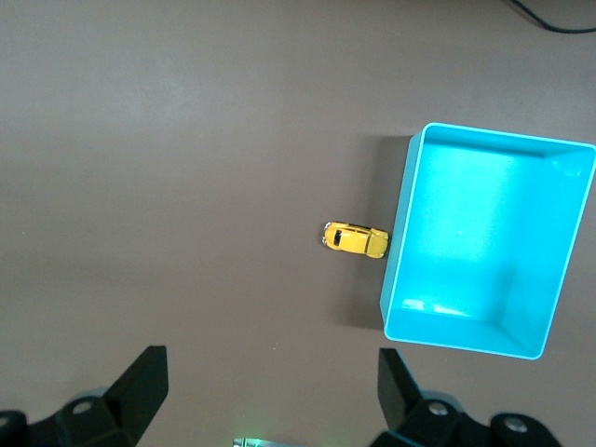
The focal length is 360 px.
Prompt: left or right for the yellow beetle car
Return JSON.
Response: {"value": "right"}

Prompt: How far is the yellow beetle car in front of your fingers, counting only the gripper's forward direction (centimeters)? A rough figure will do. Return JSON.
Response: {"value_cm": 43}

